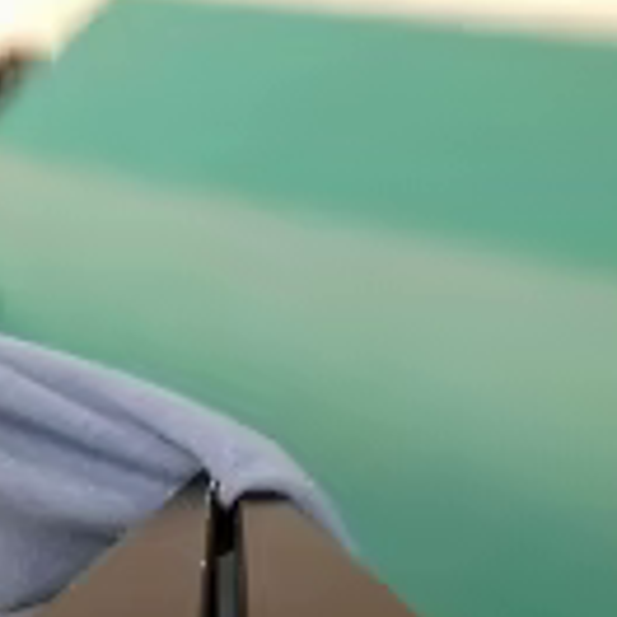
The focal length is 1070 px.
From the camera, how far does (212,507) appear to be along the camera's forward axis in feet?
0.493

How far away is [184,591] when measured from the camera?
0.121 m

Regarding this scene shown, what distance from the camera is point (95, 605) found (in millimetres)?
116

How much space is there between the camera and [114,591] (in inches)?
4.72

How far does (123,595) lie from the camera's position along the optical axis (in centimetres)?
11.9

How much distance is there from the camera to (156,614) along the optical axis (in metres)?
0.115

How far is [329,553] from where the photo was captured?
0.136 m
